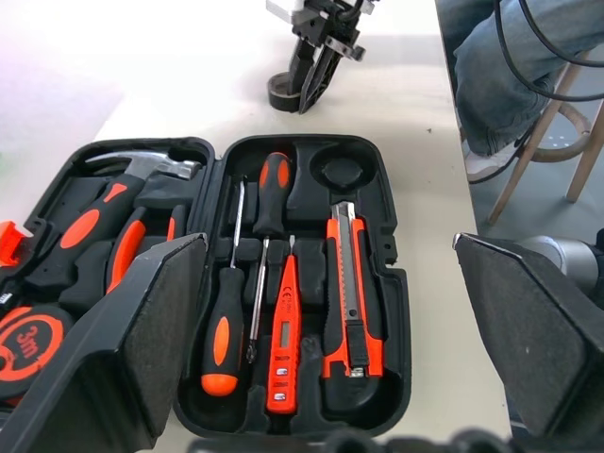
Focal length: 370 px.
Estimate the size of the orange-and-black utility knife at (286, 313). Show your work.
Actual span ≈ 9.9 cm
Edges: (281, 413), (289, 255)
Span in the image = √((289 - 281)² + (413 - 255)²) = 158 px
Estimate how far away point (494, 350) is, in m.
0.08
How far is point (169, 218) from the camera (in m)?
0.29
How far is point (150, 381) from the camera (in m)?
0.07
